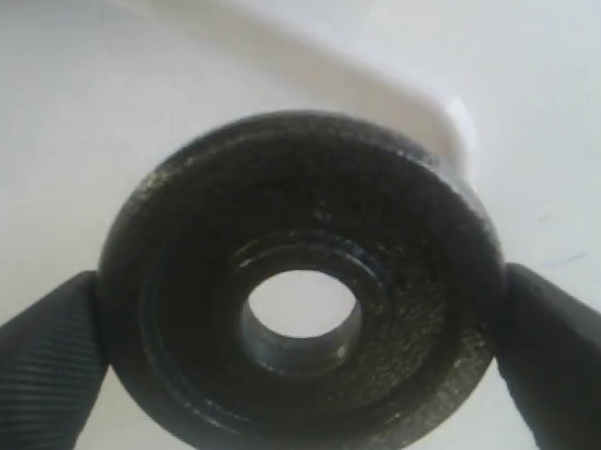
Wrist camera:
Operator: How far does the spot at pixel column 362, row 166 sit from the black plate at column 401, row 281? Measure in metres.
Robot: approximately 0.024 m
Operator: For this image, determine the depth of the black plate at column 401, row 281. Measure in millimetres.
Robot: approximately 97 mm
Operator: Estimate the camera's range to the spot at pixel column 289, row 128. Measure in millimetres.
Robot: approximately 88 mm
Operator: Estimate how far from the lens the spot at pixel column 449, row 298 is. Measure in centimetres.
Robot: approximately 9.8 cm
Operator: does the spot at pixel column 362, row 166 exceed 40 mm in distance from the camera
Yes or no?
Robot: yes
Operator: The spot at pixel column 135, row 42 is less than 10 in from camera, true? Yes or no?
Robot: yes
